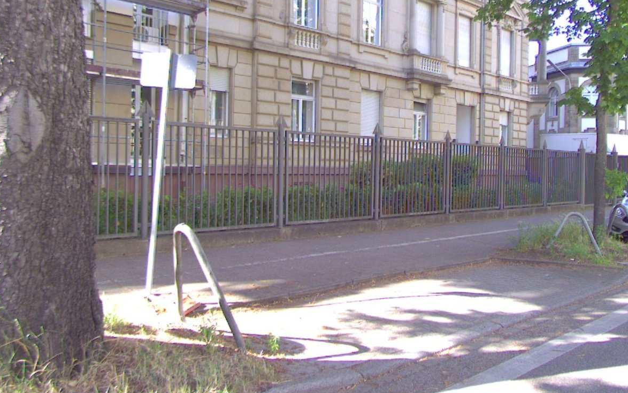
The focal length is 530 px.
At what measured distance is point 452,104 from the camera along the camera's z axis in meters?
22.5

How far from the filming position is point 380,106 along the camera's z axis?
19956 millimetres

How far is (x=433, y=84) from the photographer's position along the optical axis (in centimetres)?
2164

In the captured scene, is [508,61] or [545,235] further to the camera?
[508,61]

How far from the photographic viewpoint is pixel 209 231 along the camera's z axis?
29.8ft

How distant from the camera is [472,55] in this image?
23.5 metres

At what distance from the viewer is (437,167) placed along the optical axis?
14.6 metres

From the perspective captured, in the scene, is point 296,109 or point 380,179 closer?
point 380,179

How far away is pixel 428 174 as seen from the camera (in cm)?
1262

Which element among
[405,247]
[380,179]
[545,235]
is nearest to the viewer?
[405,247]

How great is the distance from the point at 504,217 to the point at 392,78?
26.3 ft

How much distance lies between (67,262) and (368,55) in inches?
565

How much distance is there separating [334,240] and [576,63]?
31325 mm

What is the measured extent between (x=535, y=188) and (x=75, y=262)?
13.4 m

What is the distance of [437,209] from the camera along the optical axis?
12.8m

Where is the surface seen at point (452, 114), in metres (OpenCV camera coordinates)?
(6.00, -3.40, 22.56)

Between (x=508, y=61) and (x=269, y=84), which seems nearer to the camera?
(x=269, y=84)

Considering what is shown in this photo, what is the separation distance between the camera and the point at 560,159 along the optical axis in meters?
16.8

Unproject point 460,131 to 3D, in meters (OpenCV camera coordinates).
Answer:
(6.95, -2.94, 24.69)

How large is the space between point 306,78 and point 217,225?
967cm

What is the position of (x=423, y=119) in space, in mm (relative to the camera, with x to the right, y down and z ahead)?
(4628, -3127, 22116)

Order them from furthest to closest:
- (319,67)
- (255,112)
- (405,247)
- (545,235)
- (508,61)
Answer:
(508,61) → (319,67) → (255,112) → (545,235) → (405,247)

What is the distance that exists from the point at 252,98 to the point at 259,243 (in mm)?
7950
